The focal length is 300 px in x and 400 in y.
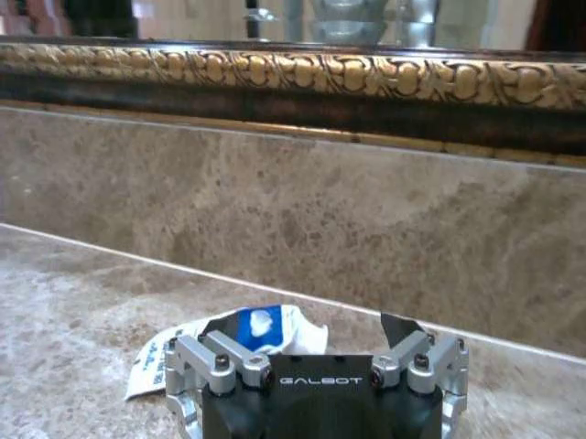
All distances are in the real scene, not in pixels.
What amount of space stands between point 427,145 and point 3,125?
468mm

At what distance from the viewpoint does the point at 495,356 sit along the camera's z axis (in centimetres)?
24.4

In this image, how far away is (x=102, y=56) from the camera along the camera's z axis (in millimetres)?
278

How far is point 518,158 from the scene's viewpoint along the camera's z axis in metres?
0.218

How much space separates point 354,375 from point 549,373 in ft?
0.687

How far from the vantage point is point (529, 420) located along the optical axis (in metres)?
0.205

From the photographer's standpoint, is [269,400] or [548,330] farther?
[548,330]

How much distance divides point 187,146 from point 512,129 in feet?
0.895

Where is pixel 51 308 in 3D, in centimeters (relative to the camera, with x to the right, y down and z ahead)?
(-23.6, 6.0, 28.5)

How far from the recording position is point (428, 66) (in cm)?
21.0

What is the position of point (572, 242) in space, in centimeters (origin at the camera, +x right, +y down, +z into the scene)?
(20.6, 1.0, 21.9)

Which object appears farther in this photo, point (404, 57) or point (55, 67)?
point (55, 67)

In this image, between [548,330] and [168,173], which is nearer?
[548,330]

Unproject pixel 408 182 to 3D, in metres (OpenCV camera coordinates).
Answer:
(0.092, -0.026, 0.241)

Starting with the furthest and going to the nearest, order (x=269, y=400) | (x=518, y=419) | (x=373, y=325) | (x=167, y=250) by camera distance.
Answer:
(x=167, y=250) → (x=373, y=325) → (x=518, y=419) → (x=269, y=400)

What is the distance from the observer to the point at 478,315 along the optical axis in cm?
25.0

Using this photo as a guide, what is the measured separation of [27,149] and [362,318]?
408 mm

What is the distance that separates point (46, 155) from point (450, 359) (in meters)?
0.432

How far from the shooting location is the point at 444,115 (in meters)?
0.220

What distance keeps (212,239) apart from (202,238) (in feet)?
0.040

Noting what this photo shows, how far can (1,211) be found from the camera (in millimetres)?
391

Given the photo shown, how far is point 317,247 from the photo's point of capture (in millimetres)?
276

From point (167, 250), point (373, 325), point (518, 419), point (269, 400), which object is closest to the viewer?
point (269, 400)
